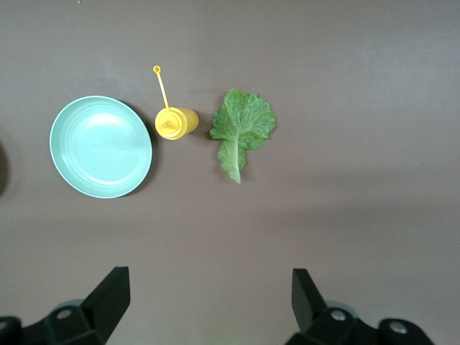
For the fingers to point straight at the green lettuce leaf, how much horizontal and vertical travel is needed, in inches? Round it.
right: 1 and up: 4
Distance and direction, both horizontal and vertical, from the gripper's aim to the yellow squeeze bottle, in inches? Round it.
left: 3 and up: 4
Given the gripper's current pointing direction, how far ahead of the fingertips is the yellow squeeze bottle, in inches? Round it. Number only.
10
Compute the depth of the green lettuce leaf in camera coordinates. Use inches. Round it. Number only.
21
